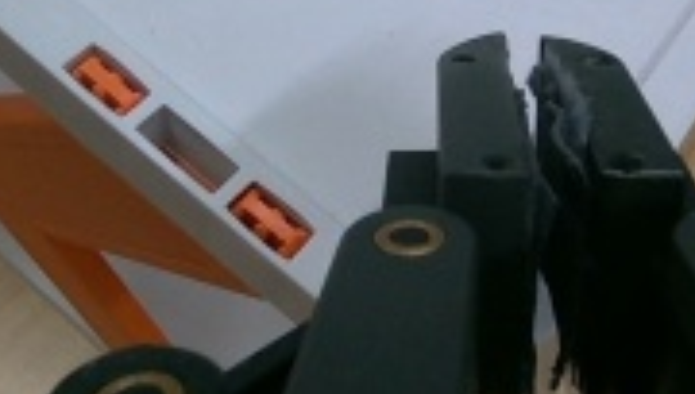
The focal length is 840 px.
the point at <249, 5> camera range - 11.6 cm
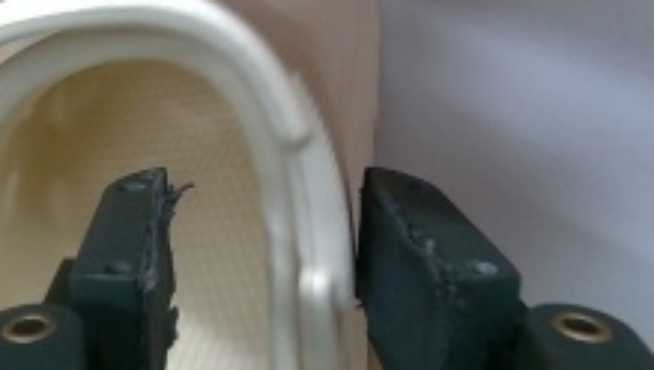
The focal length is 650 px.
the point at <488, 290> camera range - 7.6 cm
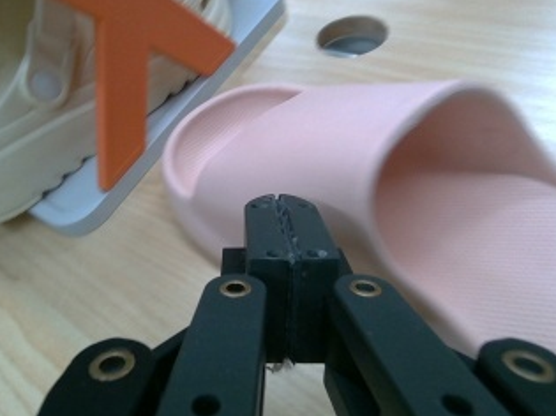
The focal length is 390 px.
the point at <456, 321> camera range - 12.6 cm
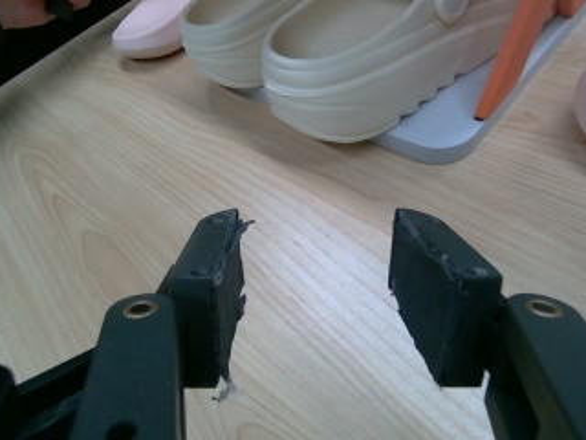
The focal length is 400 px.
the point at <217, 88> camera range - 33.2 cm
